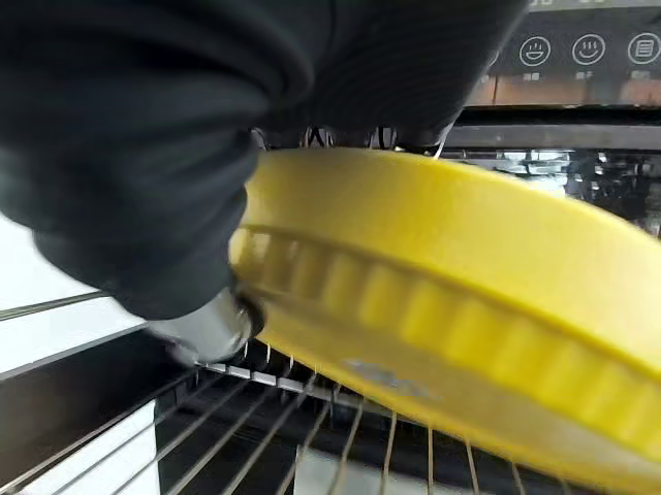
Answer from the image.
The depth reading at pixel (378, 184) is 7.3 cm.
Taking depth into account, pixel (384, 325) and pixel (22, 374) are 19.7 cm apart.
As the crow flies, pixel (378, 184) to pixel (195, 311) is 5.6 cm.
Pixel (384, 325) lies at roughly 8.0 cm from the camera.
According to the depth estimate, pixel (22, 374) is 16.8 cm from the camera.
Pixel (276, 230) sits 8.6 cm from the camera.
